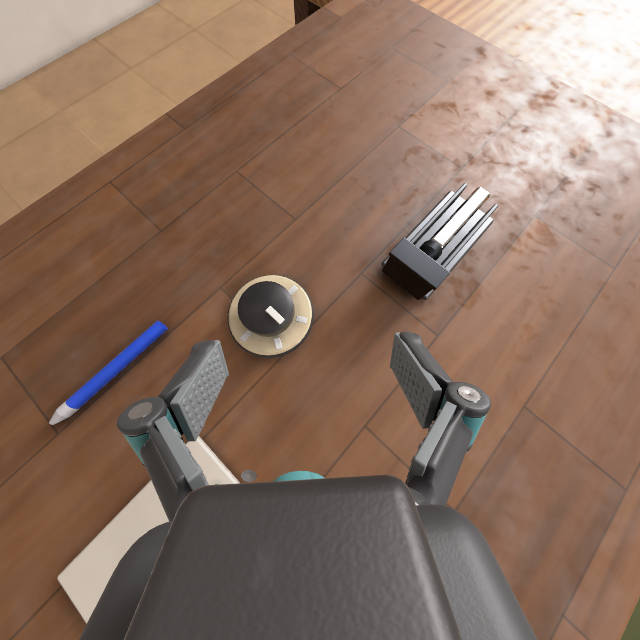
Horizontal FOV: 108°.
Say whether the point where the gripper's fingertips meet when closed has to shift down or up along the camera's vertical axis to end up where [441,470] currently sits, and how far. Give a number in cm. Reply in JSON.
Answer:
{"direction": "down", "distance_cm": 2.7}

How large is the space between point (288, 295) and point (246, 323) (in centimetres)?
5.9

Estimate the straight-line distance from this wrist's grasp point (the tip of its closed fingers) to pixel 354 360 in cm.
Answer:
17.2

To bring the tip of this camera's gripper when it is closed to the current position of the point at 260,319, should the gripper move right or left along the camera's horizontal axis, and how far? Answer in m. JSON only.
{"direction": "left", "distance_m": 0.062}

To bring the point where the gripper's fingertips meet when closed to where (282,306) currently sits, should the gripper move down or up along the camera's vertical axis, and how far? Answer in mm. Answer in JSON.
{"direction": "up", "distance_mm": 35}

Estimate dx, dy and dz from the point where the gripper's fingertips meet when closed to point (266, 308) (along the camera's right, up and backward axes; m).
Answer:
(-0.056, 0.032, -0.135)

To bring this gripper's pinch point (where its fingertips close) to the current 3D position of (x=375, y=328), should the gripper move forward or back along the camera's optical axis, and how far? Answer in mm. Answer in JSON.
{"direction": "forward", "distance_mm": 172}

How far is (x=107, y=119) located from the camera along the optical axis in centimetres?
147.6

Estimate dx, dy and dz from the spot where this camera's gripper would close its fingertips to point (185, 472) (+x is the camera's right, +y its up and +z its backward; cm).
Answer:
(-3.2, -2.5, 6.8)

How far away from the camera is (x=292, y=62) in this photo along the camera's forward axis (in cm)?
43.2

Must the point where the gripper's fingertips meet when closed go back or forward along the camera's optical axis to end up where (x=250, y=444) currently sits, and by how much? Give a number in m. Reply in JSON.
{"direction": "forward", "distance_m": 0.136}

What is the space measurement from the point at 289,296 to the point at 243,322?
0.06m

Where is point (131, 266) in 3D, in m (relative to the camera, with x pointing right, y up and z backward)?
(-0.266, 0.075, -0.327)

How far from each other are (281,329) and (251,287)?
0.06m

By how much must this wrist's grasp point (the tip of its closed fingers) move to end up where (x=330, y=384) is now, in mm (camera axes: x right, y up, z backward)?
(19, -61, -153)

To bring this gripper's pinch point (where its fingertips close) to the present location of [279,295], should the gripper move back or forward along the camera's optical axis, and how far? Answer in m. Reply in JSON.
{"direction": "forward", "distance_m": 0.139}

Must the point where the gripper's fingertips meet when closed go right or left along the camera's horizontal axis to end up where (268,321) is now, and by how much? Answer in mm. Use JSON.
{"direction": "left", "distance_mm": 53}

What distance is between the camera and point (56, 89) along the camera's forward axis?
1539 mm

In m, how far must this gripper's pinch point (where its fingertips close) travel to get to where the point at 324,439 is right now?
0.18

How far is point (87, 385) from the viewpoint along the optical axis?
271mm
